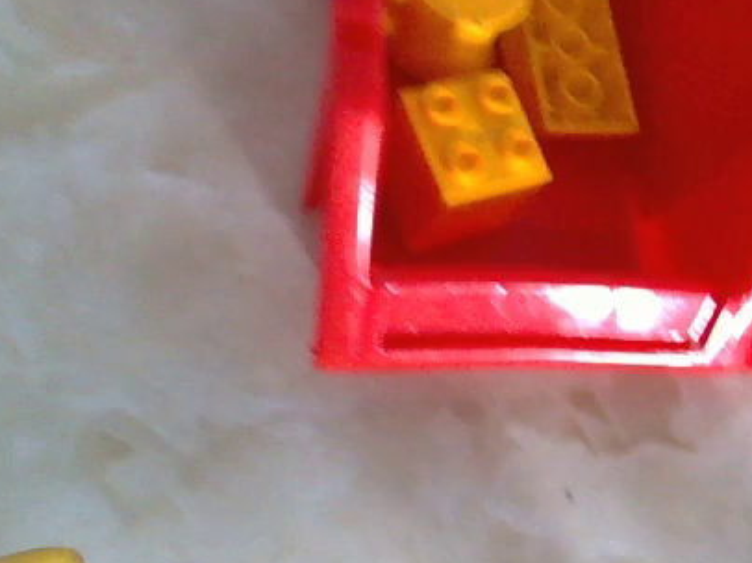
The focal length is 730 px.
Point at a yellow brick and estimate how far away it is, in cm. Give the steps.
Location: (562, 58)
Edge pixels: (502, 61), (615, 32)
Size in pixels = √((615 - 502)² + (61 - 32)²) = 117 px
Physical size ≈ 3.8 cm
Distance = focal length × physical size / size in pixels = 730 × 3.8 / 117 = 23.7 cm
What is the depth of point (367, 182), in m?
0.148
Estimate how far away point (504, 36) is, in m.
0.230
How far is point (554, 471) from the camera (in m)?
0.213
